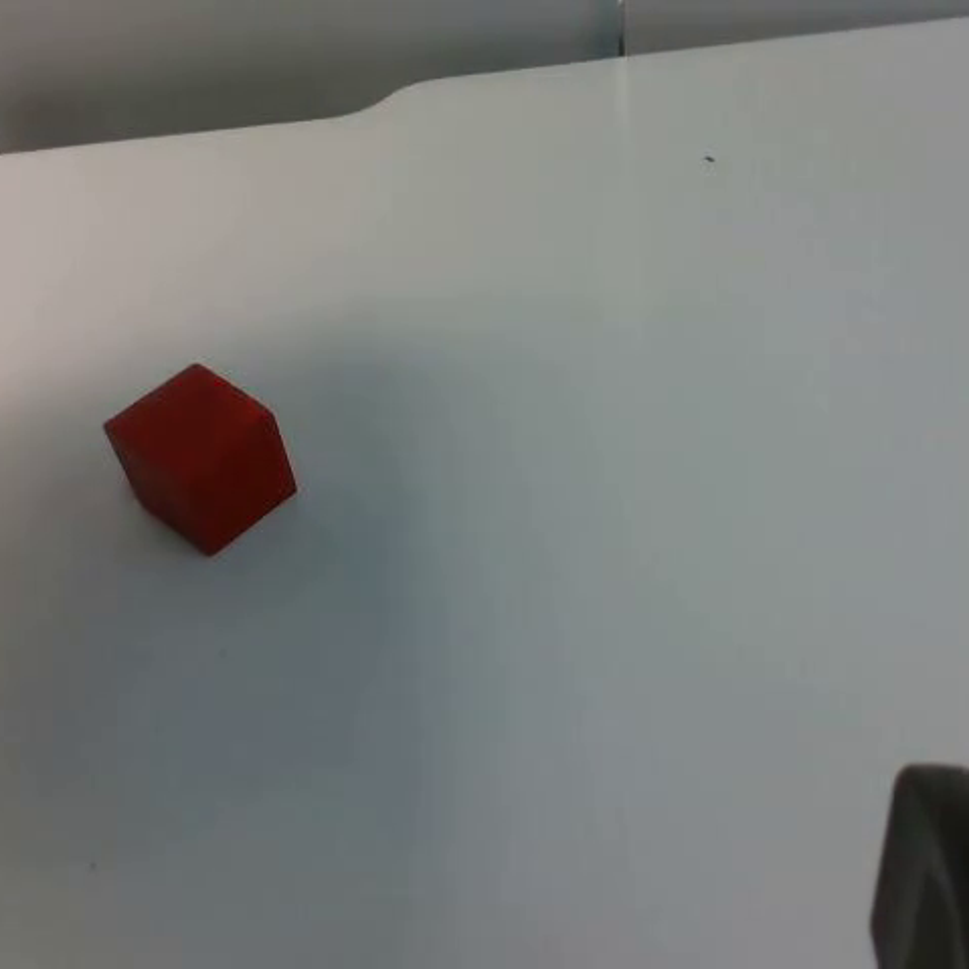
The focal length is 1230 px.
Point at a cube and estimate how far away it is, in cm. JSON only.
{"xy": [199, 456], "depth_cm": 48.7}
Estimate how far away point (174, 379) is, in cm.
51.5
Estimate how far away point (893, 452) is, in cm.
52.5
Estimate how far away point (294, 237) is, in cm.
66.0
